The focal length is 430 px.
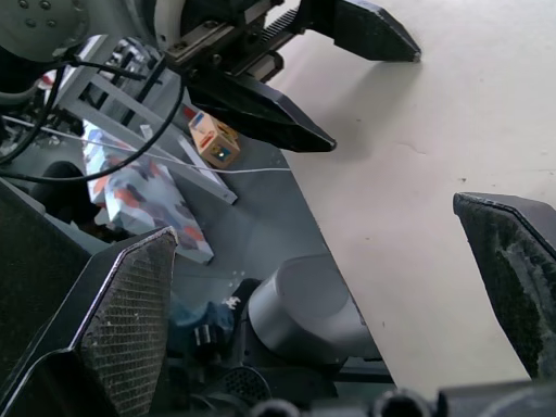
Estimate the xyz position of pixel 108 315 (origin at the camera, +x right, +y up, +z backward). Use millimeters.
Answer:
(-28, -17, -69)

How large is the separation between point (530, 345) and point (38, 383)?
78 millimetres

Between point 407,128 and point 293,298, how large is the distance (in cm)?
19.8

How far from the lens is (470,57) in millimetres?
191

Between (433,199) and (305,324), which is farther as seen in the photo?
(305,324)

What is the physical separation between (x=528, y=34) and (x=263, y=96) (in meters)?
0.115

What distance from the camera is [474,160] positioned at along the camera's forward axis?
16.4 cm

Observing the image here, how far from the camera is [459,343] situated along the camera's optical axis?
134mm

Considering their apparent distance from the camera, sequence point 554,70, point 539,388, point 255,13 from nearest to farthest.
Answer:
point 539,388
point 554,70
point 255,13

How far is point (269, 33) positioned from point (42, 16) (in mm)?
125

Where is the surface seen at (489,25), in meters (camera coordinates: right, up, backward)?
(0.096, 0.084, -0.193)

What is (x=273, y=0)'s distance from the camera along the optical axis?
21.3 cm

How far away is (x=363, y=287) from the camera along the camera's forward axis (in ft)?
0.549

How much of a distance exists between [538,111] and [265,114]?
10.8 centimetres

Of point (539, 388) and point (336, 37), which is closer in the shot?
point (539, 388)

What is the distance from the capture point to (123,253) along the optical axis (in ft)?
0.262

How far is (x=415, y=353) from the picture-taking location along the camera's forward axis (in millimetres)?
142

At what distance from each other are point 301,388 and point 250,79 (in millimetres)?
239

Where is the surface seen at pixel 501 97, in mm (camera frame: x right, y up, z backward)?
(90, 45, -171)

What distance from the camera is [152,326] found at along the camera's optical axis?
0.087 metres

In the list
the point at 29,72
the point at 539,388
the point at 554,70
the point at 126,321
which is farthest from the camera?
the point at 29,72

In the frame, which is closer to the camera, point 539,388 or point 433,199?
point 539,388

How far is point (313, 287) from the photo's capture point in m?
0.361
